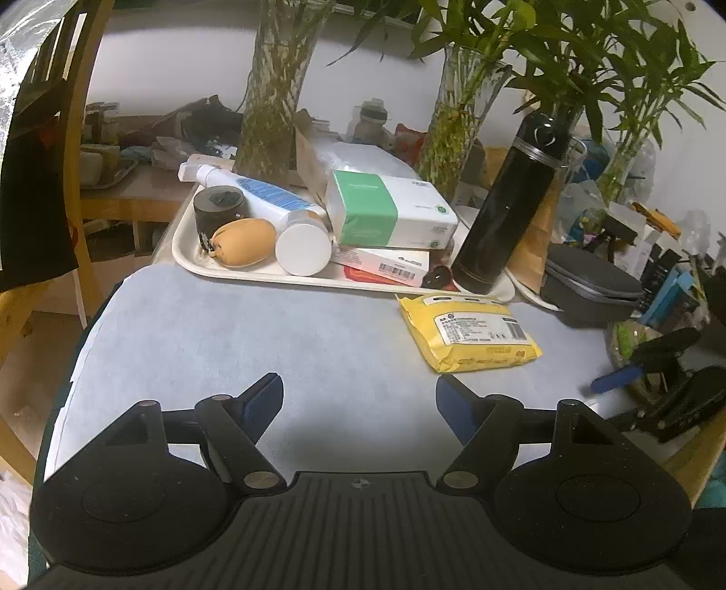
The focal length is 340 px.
Please compute the straight-line distance between the spot at pixel (x=138, y=193) and the pale blue tablecloth at (x=226, y=336). (Unit: inches) No need to be exact.
20 inches

From this vantage point, how far off is the pale blue tablecloth at (x=226, y=336)? (Unit: inches) No need to be exact.
10 inches

So how far away from us is the spot at pixel (x=407, y=202) in this picture? (Unit: inches) No need to be exact.
14 inches

I'd like the distance from the camera to the spot at pixel (x=544, y=337). (Unit: inches) No need to be exact.
15 inches

depth of the spot at pixel (x=138, y=193)
(Unit: inches) No need to be exact.
22 inches

